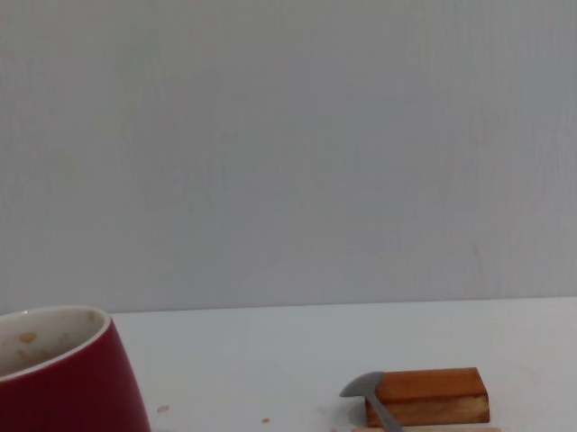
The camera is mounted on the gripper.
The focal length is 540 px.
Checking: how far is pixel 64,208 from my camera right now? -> about 47.9 cm
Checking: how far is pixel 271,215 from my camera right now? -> about 44.6 cm
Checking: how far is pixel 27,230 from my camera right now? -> about 49.3 cm
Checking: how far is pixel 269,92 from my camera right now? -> about 41.8 cm
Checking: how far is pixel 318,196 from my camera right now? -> about 43.5 cm
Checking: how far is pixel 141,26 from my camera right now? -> about 42.1 cm
